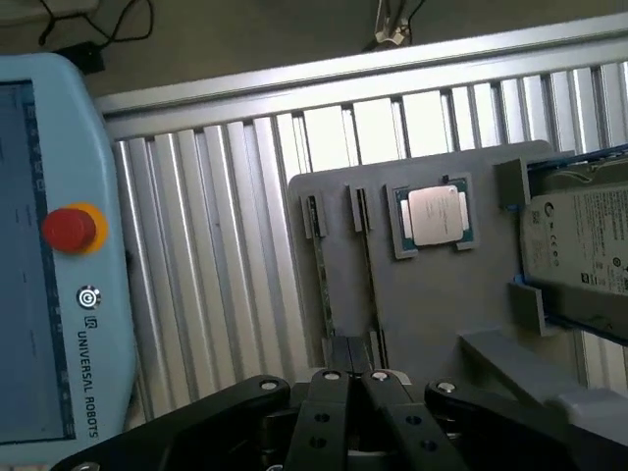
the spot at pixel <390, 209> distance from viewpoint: 29.3cm
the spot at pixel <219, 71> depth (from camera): 114.7cm
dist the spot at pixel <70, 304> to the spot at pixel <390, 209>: 24.4cm
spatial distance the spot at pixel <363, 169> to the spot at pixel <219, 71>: 100.7cm
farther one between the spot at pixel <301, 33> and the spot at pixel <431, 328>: The spot at pixel <301, 33>
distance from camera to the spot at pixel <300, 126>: 31.5cm
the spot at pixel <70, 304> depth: 27.6cm
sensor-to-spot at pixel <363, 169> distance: 30.4cm
